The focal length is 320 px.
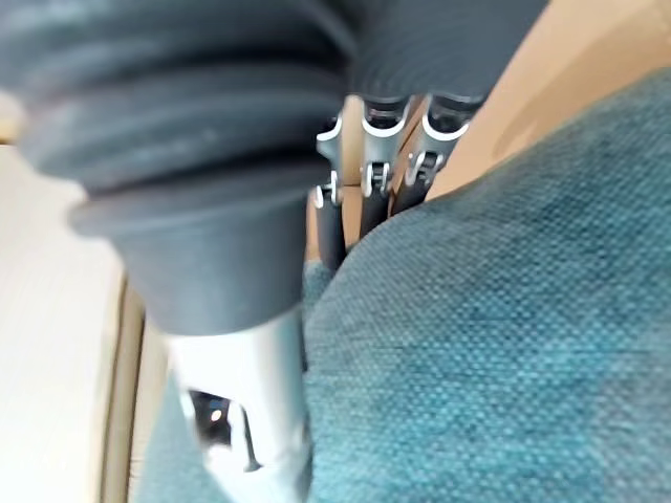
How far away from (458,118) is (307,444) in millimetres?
105

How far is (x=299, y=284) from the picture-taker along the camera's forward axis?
66mm

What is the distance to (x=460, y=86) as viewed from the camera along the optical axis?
6.4 centimetres

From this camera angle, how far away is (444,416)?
0.256 ft

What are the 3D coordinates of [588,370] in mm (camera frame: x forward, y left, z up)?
(69, -58, -23)

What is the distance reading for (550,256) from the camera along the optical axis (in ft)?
0.264

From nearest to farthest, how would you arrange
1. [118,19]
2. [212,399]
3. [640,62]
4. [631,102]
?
[118,19]
[212,399]
[631,102]
[640,62]

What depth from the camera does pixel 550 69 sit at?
6.40 inches

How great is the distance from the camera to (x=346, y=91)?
2.44 inches

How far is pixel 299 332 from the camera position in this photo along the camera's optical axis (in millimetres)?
69

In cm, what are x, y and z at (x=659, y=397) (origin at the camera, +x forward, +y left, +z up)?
(6.1, -6.6, -2.7)

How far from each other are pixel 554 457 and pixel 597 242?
0.051 meters

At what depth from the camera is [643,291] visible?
7.0 cm

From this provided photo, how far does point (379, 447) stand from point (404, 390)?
0.016m

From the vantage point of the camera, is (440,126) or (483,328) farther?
(440,126)

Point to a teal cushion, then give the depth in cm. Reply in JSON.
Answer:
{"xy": [494, 345], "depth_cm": 7.8}

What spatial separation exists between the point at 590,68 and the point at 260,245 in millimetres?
188

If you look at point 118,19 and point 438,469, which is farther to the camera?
point 438,469
